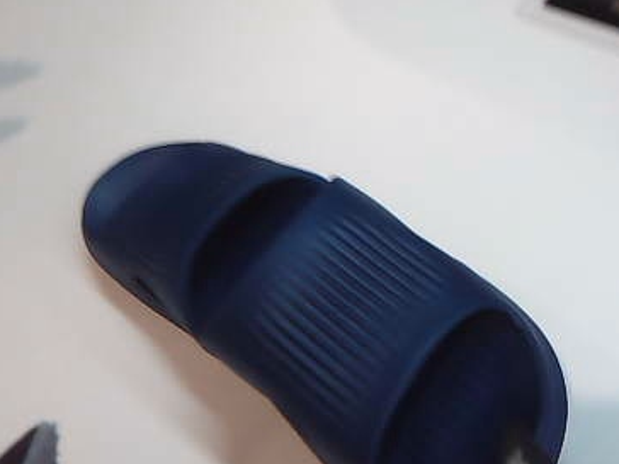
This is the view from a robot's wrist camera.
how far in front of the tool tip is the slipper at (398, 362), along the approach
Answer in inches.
6.4 in
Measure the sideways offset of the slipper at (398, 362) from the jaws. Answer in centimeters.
2.4 cm right
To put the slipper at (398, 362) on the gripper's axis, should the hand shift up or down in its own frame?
down
